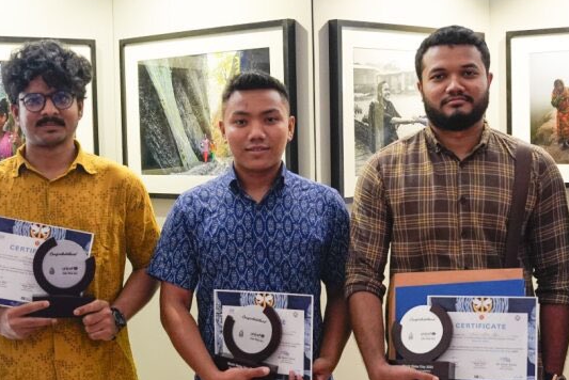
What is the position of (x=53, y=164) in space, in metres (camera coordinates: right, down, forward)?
(-0.69, -0.08, 2.74)

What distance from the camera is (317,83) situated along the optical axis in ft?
11.6

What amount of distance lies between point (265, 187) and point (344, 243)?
0.28 metres

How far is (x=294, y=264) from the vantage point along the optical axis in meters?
2.58

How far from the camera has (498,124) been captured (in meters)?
4.32

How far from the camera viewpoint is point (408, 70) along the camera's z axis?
3874mm

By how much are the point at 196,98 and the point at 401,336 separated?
1734 mm

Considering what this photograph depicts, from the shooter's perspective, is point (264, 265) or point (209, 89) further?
point (209, 89)

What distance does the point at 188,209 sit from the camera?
2.65 metres

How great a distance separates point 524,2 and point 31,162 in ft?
8.17

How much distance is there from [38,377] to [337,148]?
4.85 ft

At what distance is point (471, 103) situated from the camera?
249 centimetres

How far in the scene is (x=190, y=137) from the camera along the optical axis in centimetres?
386

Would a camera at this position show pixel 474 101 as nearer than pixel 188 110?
Yes

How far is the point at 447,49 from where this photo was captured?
248cm

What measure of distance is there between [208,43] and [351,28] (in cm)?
60

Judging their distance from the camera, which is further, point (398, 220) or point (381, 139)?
point (381, 139)

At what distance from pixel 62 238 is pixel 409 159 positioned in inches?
39.3

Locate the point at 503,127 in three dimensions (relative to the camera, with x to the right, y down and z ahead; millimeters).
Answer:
(1016, -290, 4296)

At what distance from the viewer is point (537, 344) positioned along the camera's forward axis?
2.41 metres

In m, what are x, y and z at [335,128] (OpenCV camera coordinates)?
(0.20, -0.24, 3.58)
